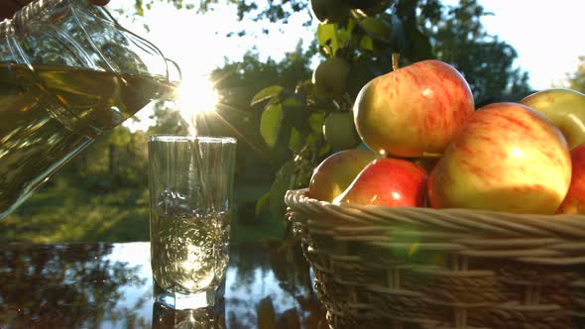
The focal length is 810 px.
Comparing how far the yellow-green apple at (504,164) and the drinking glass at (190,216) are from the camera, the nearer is the yellow-green apple.
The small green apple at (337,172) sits 56.5 cm from the camera.
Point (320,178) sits 56.7 cm from the camera.
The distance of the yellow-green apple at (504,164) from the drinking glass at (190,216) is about 21.7 cm.
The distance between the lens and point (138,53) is 57.2 cm.
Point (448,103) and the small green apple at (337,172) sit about 8.9 cm from each other.
